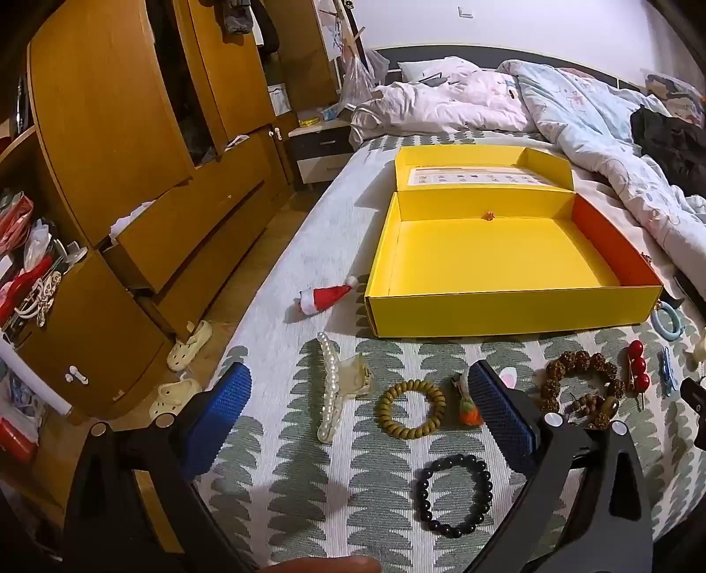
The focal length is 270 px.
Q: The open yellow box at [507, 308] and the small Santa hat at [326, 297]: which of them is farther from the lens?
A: Between the open yellow box at [507, 308] and the small Santa hat at [326, 297], the one lying at greater depth is the small Santa hat.
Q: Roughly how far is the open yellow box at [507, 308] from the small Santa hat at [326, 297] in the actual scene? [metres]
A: The vector from the open yellow box at [507, 308] to the small Santa hat at [326, 297] has a length of 0.188 metres.
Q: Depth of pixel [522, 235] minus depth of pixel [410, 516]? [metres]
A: Along the optical axis, pixel [522, 235] is offset behind pixel [410, 516] by 0.207 metres.
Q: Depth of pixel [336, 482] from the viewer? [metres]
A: In camera coordinates, pixel [336, 482] has a depth of 0.171 metres.
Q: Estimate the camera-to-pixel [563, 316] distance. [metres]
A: Pixel [563, 316] sits 0.202 metres from the camera.
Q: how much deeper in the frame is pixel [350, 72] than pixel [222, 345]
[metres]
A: Subtracting the depth of pixel [222, 345] from that of pixel [350, 72] gives 0.180 metres.
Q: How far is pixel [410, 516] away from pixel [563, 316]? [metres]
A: The real-world distance between pixel [410, 516] and pixel [563, 316] is approximately 0.218 metres.
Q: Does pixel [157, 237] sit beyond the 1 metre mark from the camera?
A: no
